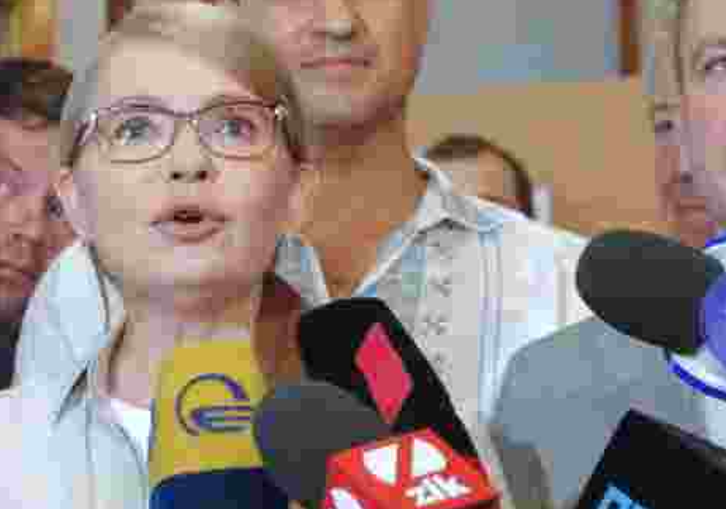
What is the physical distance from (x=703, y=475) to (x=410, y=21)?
1.29 m

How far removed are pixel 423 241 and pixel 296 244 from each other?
0.54ft

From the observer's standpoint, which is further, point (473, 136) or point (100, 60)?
point (473, 136)

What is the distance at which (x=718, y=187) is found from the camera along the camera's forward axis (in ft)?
6.49

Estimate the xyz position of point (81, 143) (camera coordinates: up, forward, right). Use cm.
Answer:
(9, 188, -24)

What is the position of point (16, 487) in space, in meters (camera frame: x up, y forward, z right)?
(-0.19, 1.81, -0.28)

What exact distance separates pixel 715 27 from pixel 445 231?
0.41m

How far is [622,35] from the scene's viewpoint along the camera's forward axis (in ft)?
21.8

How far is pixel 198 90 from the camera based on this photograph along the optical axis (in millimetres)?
1857

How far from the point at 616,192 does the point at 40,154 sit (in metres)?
1.62

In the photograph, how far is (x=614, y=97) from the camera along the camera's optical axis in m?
4.25

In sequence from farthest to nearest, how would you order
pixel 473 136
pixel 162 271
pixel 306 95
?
1. pixel 473 136
2. pixel 306 95
3. pixel 162 271

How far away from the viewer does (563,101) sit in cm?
429

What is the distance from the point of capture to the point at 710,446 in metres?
1.26

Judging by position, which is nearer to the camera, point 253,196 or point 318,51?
point 253,196

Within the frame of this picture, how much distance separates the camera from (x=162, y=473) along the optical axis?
146cm

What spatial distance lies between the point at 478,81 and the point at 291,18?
11.5 feet

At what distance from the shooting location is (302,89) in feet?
7.79

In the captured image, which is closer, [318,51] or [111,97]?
[111,97]

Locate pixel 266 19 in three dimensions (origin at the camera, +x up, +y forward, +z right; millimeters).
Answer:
(251, 2417, -104)

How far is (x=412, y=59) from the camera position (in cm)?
243

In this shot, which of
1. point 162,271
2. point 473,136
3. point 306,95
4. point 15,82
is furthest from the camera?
point 473,136

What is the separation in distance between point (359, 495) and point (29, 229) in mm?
1601
